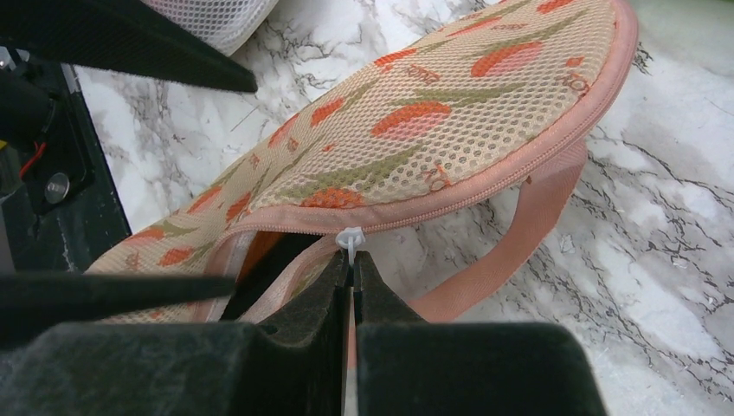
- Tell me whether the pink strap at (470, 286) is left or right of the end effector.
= right
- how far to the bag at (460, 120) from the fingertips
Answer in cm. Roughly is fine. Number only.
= 7
